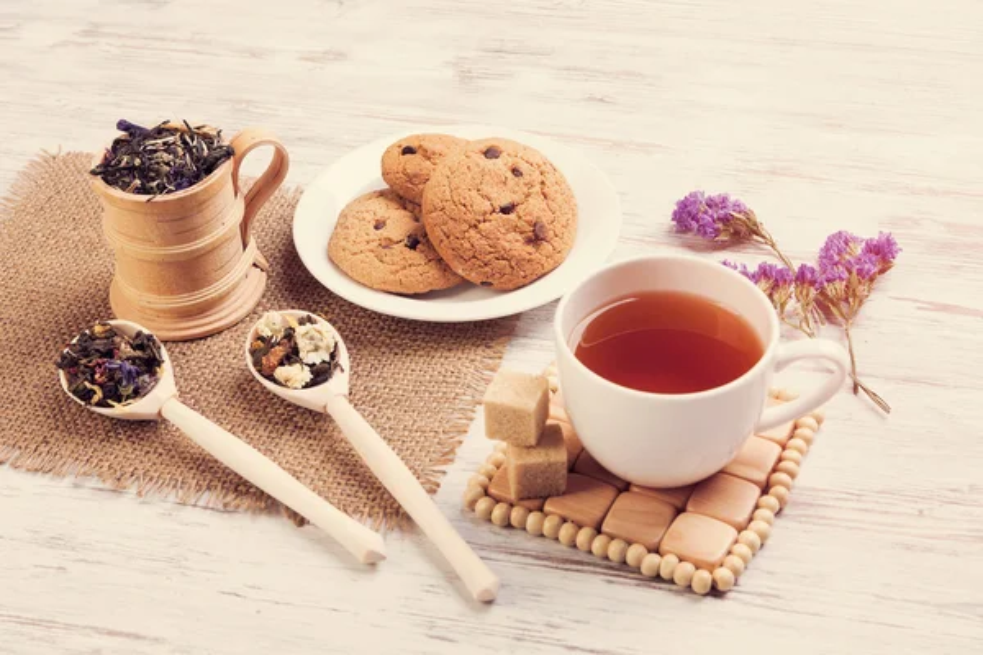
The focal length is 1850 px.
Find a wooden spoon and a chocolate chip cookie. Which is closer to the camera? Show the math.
Wooden spoon: pixel (240, 459), depth: about 79.7 cm
Chocolate chip cookie: pixel (500, 213), depth: about 88.2 cm
Depths: 79.7 < 88.2
Closer: wooden spoon
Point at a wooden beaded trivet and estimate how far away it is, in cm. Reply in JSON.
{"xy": [657, 518], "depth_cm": 77.0}
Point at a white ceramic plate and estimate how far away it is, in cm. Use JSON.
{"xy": [461, 297], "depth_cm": 89.7}
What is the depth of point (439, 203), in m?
0.880
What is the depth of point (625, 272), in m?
0.782
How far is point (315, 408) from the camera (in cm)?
83.7
